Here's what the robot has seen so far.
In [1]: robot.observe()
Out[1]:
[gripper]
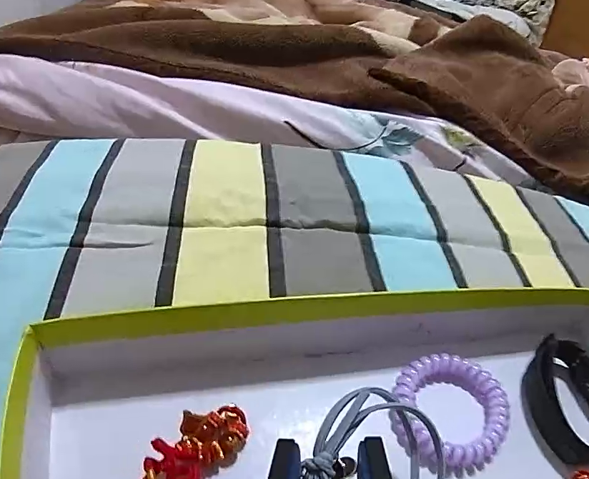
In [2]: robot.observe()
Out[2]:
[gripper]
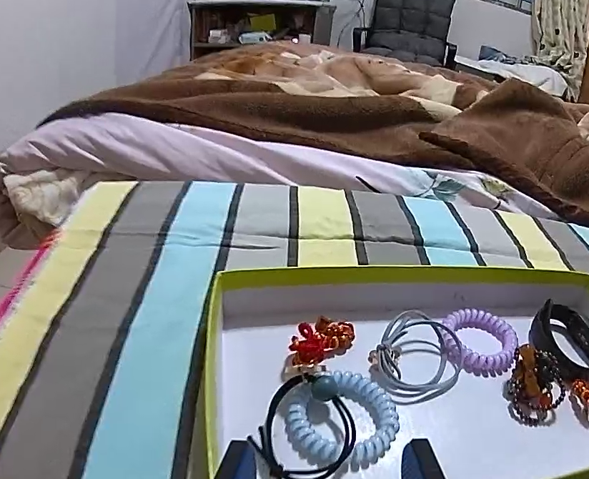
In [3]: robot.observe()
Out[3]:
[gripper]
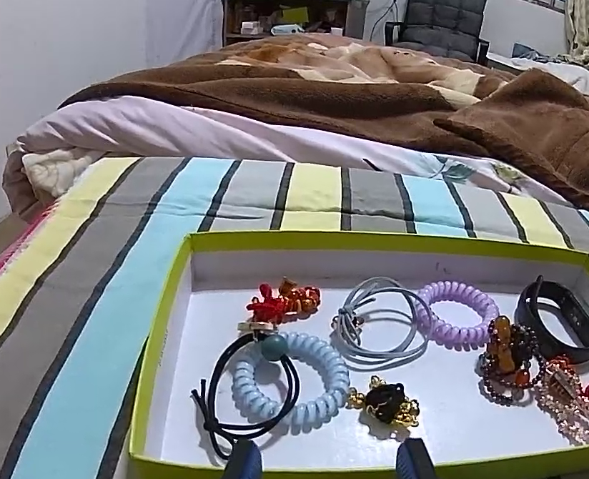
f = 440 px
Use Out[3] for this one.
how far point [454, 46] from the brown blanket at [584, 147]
~189.8 cm
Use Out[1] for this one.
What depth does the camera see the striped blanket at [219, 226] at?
~23.0 cm
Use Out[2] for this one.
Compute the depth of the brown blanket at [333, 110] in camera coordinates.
~74.9 cm
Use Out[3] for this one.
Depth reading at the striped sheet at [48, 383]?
~19.6 cm
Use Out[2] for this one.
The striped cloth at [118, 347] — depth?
~24.0 cm
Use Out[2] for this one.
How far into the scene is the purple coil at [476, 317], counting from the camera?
~27.0 cm
